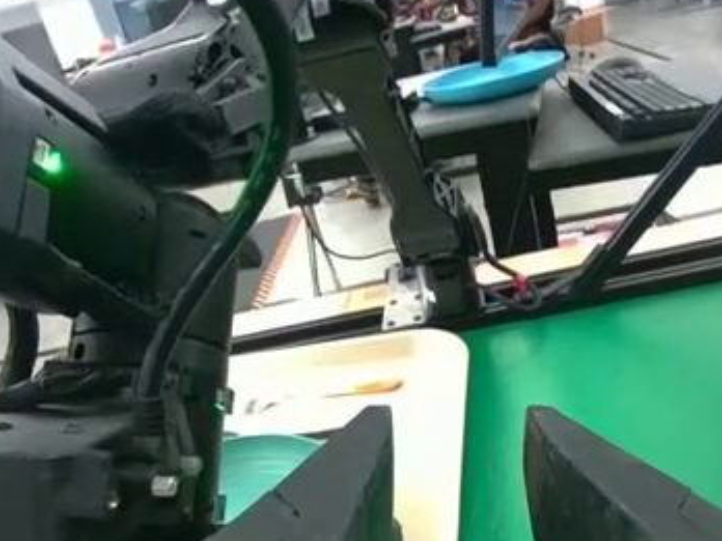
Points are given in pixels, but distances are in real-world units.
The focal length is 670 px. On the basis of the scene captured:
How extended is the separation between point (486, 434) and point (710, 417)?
0.694 feet

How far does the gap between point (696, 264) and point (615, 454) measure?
3.050 ft

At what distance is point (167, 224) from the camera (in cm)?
25.3

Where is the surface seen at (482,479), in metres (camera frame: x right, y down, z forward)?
(0.111, 0.191, 0.595)

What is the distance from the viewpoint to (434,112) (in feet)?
5.16

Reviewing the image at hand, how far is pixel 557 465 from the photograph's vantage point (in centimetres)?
8.5

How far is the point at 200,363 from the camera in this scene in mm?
248

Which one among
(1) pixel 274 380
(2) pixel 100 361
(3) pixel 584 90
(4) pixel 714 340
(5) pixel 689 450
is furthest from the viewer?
(3) pixel 584 90

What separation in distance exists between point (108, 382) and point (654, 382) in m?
0.60

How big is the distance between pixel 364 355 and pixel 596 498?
803mm

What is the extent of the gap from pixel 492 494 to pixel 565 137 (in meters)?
1.35

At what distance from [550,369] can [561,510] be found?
0.70m

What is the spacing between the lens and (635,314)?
839mm

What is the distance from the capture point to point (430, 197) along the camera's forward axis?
649 millimetres

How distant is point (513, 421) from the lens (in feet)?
2.21

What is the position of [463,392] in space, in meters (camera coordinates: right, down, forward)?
(0.108, 0.129, 0.693)

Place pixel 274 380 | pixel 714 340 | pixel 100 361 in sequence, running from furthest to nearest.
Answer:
pixel 274 380 → pixel 714 340 → pixel 100 361

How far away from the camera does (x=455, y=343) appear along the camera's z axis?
79.1 centimetres

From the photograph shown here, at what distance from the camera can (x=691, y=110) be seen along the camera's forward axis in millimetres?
1518

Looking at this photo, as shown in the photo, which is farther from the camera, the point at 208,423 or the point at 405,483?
the point at 405,483

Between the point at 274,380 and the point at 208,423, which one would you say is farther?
the point at 274,380

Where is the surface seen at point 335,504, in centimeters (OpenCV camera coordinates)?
(-0.3, 2.5, 7.0)
